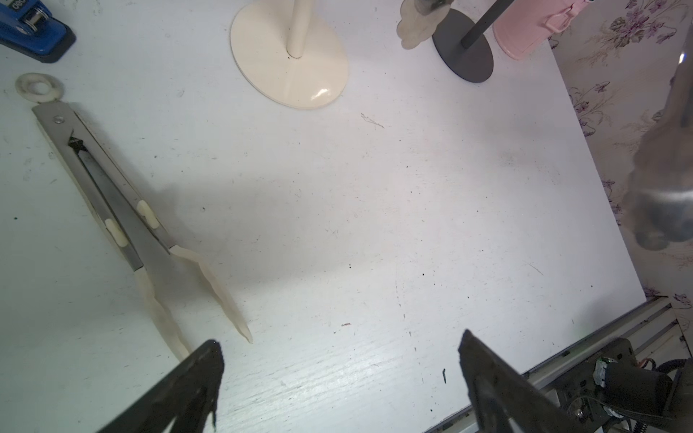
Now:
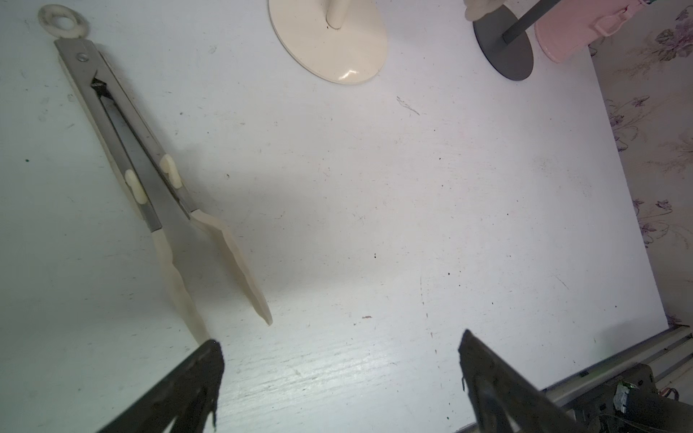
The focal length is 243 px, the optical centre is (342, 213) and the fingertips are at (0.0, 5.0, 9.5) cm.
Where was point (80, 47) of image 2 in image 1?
[56, 111]
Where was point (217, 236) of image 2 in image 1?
[194, 267]
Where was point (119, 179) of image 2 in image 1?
[100, 225]
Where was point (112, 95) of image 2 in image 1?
[88, 150]
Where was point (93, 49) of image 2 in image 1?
[68, 110]
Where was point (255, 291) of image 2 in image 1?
[233, 314]
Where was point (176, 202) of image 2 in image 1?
[155, 239]
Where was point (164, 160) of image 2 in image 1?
[140, 205]
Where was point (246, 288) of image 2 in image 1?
[227, 312]
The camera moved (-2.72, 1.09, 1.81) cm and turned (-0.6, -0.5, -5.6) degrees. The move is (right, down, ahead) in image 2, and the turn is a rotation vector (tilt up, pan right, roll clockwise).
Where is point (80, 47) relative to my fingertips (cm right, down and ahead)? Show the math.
Same point in image 1: (56, 111)
Lens distortion: small, but non-square pixels can throw off triangulation
Depth by eye ≈ 16.6 cm
Right of the camera ≈ -18.0 cm
Down from the camera ≈ -10.6 cm
From the fingertips = (right, down, depth) − fingertips = (-18.0, -10.6, 16.6) − (0.0, 5.0, 9.5) = (-18.0, -15.6, 7.1) cm
Is that point where the fingertips would close? no
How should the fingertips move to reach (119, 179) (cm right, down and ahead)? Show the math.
Same point in image 1: (100, 225)
Lens distortion: small, but non-square pixels can throw off triangulation
Depth by eye ≈ 16.2 cm
Right of the camera ≈ -14.9 cm
Down from the camera ≈ -2.1 cm
From the fingertips = (right, down, depth) − fingertips = (-14.9, -2.1, 16.2) − (0.0, 5.0, 9.5) = (-14.9, -7.1, 6.7) cm
Is that point where the fingertips would close? no
